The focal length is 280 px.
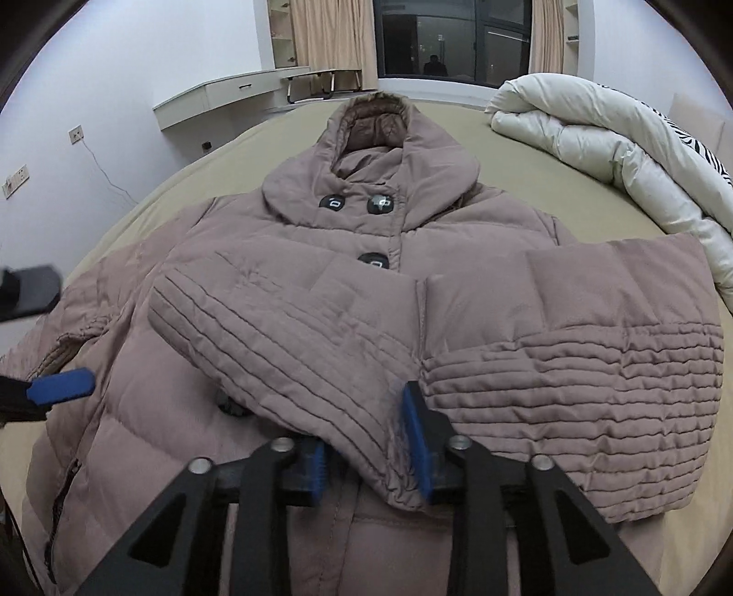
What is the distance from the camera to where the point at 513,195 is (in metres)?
0.298

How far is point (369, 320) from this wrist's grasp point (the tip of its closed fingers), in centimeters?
3.6

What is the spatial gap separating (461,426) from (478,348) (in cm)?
3.7

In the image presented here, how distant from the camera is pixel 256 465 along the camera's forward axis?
0.065 m

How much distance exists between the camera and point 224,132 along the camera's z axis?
161.5 cm

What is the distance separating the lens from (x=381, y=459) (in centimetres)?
9.4

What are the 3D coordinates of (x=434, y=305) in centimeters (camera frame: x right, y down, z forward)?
(3.5, -0.6, 14.4)

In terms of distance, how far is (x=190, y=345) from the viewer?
100 mm

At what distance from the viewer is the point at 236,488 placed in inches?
2.39

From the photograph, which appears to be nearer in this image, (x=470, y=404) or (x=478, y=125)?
(x=470, y=404)

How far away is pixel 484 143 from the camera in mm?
482

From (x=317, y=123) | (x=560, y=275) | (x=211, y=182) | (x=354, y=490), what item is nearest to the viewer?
(x=354, y=490)

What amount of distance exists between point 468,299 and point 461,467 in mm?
90

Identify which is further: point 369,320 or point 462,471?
point 369,320

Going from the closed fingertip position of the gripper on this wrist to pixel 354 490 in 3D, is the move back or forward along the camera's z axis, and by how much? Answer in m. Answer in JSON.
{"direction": "back", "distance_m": 0.036}

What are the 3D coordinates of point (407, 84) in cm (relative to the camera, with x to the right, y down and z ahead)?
(37.3, -214.2, 192.4)

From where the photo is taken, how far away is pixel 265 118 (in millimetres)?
1631

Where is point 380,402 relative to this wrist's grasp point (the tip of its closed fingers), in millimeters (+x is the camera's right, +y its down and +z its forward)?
(4, -3, -22)

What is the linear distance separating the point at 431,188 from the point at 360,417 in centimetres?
20.0

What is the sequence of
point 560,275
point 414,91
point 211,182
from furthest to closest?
1. point 414,91
2. point 211,182
3. point 560,275

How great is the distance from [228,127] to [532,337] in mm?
2416

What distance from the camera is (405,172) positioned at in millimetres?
239

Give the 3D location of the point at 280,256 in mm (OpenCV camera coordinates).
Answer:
(-52, -36, 160)

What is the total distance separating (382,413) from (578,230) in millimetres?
310

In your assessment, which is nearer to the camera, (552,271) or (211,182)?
(552,271)

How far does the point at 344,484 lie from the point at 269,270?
0.116m

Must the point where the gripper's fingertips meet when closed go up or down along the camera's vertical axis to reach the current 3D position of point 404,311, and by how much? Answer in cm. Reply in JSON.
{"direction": "up", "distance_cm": 3.9}
